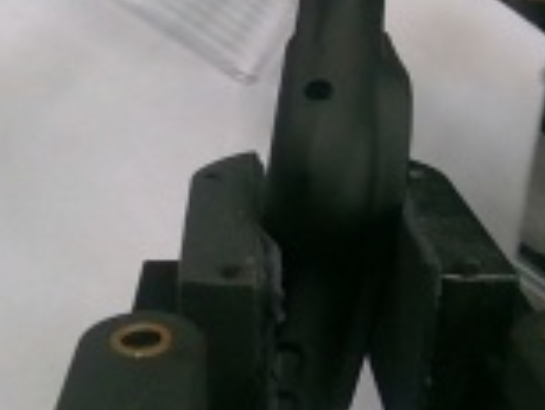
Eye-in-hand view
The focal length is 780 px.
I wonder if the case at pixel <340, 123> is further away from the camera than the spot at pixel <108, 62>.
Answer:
nope
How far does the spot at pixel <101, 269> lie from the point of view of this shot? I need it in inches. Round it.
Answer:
Depth: 11 in.
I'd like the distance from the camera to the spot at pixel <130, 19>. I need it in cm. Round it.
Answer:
Close to 36 cm.
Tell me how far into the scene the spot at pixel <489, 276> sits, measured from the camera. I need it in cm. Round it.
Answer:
The depth is 8 cm.
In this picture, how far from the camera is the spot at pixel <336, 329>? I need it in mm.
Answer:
96 mm.
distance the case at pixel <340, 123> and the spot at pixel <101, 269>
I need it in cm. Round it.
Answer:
~20 cm
